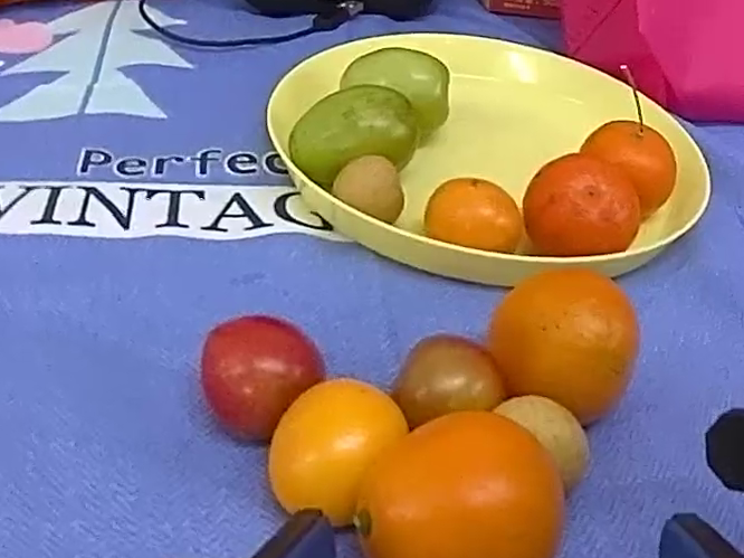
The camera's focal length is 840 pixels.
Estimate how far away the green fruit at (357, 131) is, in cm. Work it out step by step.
True size ≈ 4.8 cm
Opposite edges: (289, 152), (414, 115)
Size in the image = √((414 - 289)² + (152 - 115)²) = 130 px
Distance from the camera = focal length × true size / size in the image = 840 × 4.8 / 130 = 31.0 cm
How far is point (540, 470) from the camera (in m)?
0.169
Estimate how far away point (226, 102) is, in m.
0.360
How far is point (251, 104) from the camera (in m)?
0.359
